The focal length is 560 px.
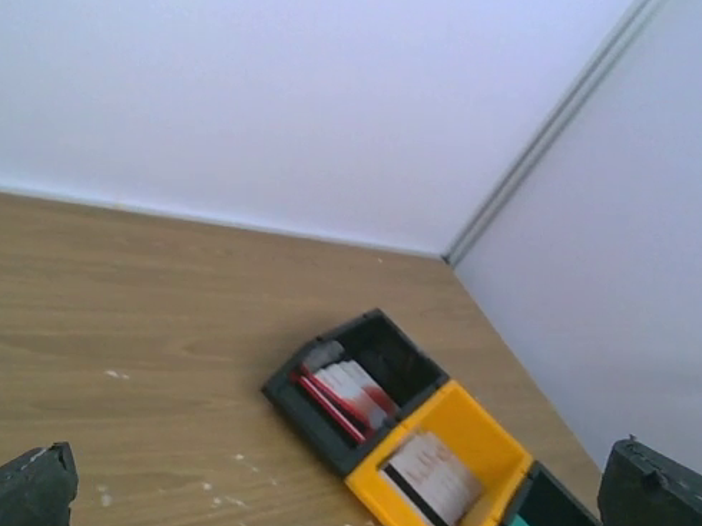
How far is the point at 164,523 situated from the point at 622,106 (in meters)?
0.851

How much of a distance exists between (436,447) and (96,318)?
391mm

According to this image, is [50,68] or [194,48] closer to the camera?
[50,68]

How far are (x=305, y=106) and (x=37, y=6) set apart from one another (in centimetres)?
32.4

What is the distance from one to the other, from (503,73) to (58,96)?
2.008ft

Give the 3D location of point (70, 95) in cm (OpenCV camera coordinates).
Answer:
(-30.7, -18.4, 60.5)

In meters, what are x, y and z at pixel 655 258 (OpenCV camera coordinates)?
(0.438, -0.006, 0.820)

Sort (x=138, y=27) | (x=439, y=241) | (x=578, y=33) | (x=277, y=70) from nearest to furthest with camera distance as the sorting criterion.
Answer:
(x=138, y=27)
(x=277, y=70)
(x=578, y=33)
(x=439, y=241)

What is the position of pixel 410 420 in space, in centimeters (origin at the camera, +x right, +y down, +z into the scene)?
(5.8, 15.4, 54.6)

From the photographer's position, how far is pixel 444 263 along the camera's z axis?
1059 millimetres

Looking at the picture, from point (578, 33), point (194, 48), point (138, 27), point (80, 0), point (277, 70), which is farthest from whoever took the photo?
point (578, 33)

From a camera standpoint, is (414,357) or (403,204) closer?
(414,357)

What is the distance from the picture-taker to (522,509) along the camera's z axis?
60.9cm

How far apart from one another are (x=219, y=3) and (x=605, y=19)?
59.5 cm

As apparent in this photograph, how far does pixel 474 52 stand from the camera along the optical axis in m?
0.805

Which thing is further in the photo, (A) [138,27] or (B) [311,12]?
(B) [311,12]

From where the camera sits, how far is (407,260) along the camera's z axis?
0.988m

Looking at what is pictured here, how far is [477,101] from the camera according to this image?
2.852 feet

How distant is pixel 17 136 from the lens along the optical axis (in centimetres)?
61.0

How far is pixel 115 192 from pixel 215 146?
140 millimetres

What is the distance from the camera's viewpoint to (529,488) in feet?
1.848

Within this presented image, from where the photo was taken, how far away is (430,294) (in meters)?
0.938

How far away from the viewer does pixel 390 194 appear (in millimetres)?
930
